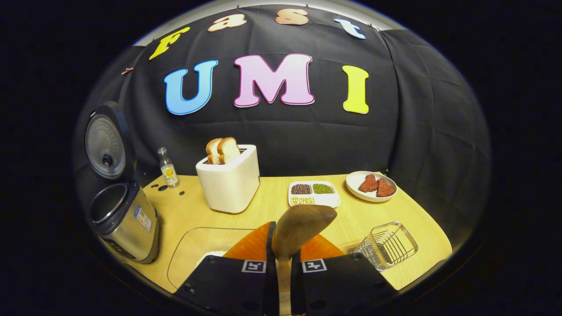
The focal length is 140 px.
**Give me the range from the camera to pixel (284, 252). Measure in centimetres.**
around 7.9 cm

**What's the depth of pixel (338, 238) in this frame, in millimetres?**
around 251 mm

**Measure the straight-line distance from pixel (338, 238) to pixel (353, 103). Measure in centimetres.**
around 66.6 cm

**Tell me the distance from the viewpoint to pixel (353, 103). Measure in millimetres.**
around 589 mm

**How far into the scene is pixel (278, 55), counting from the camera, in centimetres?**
around 47.5 cm

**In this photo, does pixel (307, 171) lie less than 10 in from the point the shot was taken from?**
no

